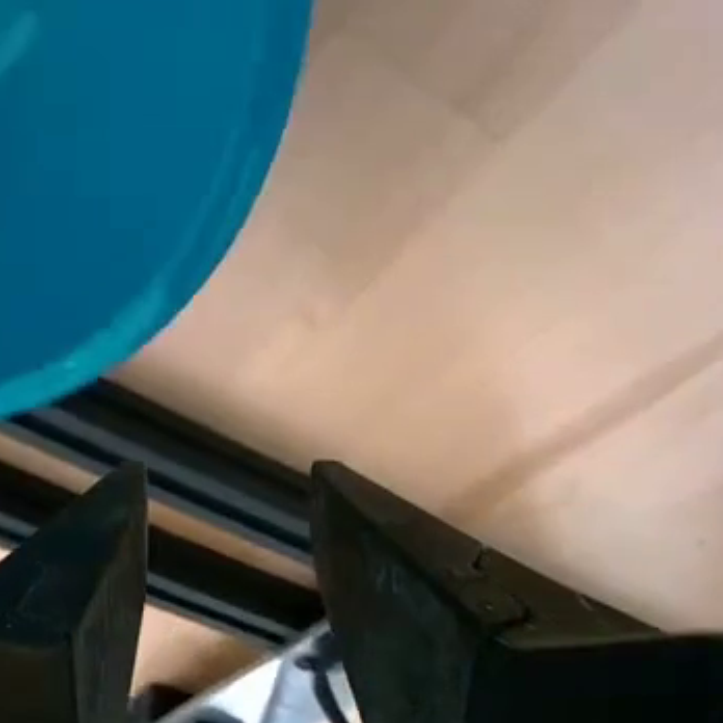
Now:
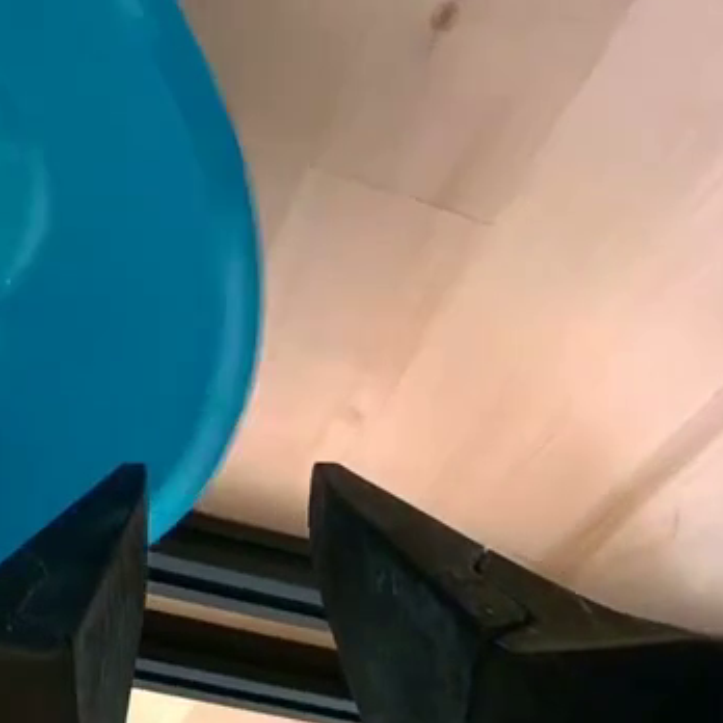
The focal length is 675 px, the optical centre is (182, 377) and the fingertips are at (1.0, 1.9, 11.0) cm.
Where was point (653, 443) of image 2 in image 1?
[567, 414]
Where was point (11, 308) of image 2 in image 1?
out of view
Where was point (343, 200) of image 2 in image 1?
[367, 78]
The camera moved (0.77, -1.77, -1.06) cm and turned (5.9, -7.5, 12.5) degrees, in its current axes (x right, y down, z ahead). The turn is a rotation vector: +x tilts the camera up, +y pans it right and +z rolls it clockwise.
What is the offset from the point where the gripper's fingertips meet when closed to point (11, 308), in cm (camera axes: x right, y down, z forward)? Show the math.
Match in image 1: out of view, so can't triangulate
Estimated depth: about 16.7 cm
Right of the camera = (x - centre x) * depth / focal length = (11 - 182) * 16.7 / 675 = -4.2 cm
Down from the camera = (y - centre y) * depth / focal length = (308 - 377) * 16.7 / 675 = -1.7 cm
Offset = (right, down, depth) - fingertips = (-4.2, -1.7, 16.7) - (1.0, 1.9, 11.0) = (-5.2, -3.6, 5.7) cm
Between the fingers? no
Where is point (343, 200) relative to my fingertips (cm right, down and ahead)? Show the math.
Match in image 1: (367, 78)
Lens distortion: small
With the camera's turn undone = (367, 78) rotated by (-5.9, 7.5, -12.5) degrees = (392, 106)
Disparity in y = 106 - 200 = -94 px
Pixels from centre = 106 - 377 = -271 px
Depth = (focal length * move down - pixels from centre * move ahead) / disparity = (675 * (-1.77) - (-271) * (-1.06)) / (-94) = (-1194.75 - 287.26) / (-94) = -1482.01 / (-94) = 15.8 cm
Right of the camera = (x - centre x) * depth / focal length = (343 - 182) * 15.8 / 675 = 3.8 cm
Down from the camera = (y - centre y) * depth / focal length = (200 - 377) * 15.8 / 675 = -4.1 cm
Offset = (right, down, depth) - fingertips = (3.8, -4.1, 15.8) - (1.0, 1.9, 11.0) = (2.8, -6.0, 4.8) cm
Between the fingers? no
